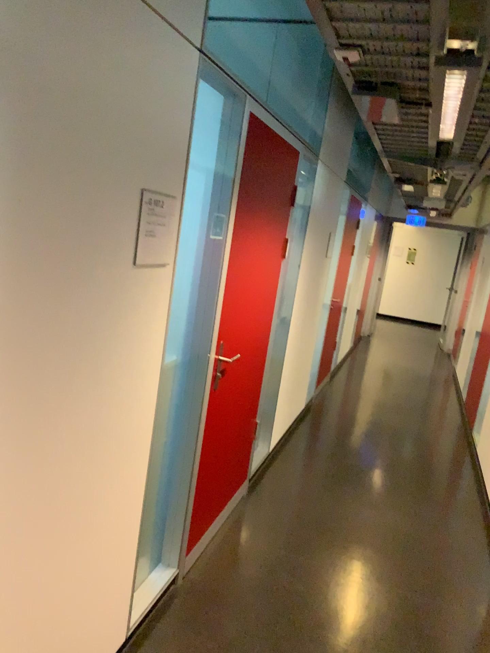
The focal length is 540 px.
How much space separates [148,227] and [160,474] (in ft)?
3.84

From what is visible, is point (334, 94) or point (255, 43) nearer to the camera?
point (255, 43)

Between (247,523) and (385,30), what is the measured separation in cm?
251

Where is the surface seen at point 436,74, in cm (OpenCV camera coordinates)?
(73, -93, 206)

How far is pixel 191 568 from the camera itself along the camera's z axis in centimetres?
260

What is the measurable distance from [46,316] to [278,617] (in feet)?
5.96

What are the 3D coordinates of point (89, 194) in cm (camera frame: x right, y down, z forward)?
(-37, -30, 129)

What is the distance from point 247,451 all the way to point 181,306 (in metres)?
1.45

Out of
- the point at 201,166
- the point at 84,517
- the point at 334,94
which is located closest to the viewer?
the point at 84,517

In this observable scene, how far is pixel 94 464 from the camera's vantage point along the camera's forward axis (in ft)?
5.12

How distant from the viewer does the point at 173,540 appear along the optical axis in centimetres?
247

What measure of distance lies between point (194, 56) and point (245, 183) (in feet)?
2.49

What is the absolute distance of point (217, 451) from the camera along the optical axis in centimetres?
274

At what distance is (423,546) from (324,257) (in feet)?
7.74

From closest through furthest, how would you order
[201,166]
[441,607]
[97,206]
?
[97,206]
[201,166]
[441,607]

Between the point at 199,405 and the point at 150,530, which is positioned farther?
the point at 199,405

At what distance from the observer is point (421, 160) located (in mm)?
3902

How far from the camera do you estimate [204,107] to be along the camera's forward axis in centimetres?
211

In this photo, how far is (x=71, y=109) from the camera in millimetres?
1162

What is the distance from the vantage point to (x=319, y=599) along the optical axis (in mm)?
2516

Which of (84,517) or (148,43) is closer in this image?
(148,43)

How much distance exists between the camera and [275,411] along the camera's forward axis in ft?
13.0

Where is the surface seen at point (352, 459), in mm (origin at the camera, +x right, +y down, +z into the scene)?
(836, 1081, 4203)
